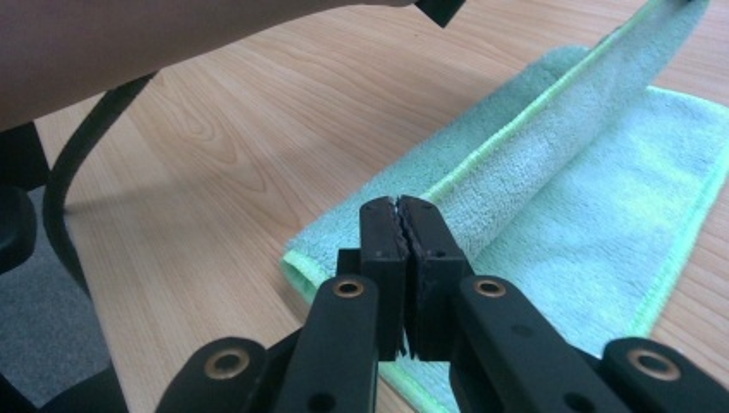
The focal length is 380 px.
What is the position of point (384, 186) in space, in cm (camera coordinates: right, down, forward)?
(1.1, -1.0, 20.4)

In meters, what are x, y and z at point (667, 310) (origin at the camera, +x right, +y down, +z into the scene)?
(0.120, 0.041, 0.146)

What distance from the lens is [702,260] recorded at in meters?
0.16

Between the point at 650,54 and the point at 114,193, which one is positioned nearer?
the point at 650,54

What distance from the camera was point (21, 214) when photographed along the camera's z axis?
268 millimetres

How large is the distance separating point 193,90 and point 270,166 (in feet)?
0.47

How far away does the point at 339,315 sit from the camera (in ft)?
0.20

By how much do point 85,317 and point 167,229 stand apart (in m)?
0.99

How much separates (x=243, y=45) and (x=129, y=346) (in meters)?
0.31

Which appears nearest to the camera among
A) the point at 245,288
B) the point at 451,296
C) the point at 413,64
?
the point at 451,296

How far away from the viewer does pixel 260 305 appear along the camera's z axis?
0.553ft

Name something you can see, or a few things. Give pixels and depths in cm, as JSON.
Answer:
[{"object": "towel", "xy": [552, 197], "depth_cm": 19.2}]

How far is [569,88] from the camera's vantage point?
18.3cm

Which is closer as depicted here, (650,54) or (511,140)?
(511,140)

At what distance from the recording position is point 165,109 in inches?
11.95

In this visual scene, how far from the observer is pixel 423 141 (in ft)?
0.76

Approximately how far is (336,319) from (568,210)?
0.539 feet

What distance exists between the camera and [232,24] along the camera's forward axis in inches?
6.01
